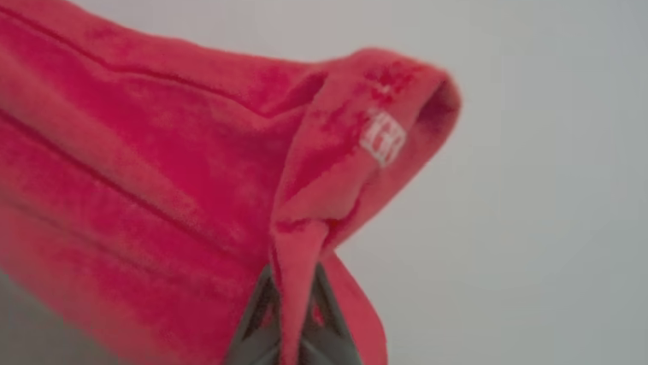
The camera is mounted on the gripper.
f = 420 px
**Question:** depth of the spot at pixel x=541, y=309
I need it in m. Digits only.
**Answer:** 0.358

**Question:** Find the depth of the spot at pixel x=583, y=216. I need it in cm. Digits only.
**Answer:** 30.7

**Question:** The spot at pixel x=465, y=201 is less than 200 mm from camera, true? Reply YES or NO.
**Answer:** NO

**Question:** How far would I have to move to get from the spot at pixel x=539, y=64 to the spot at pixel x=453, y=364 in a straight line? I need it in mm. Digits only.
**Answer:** 288

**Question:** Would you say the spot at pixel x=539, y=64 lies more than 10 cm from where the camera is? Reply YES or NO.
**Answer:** YES

